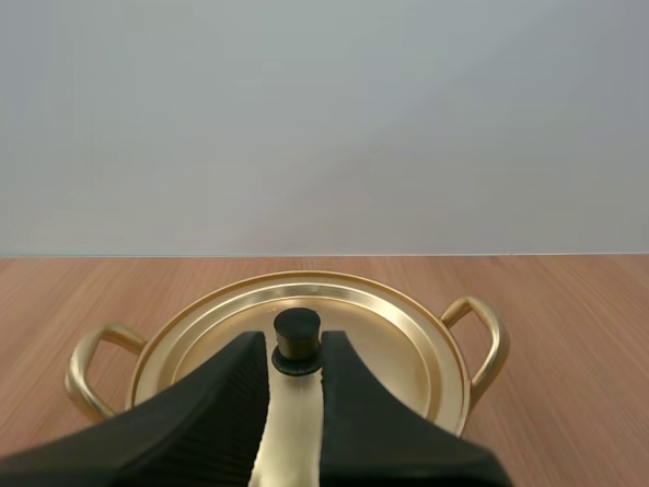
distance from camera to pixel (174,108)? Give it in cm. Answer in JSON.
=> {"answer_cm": 37.2}
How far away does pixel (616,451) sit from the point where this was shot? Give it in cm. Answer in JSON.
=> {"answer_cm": 24.9}
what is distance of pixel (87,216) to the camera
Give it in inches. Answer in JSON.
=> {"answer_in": 16.7}
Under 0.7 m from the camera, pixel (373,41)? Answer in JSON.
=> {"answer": true}
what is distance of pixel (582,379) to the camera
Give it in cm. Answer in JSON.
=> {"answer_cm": 30.0}
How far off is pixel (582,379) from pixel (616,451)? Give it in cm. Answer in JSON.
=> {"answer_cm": 5.8}
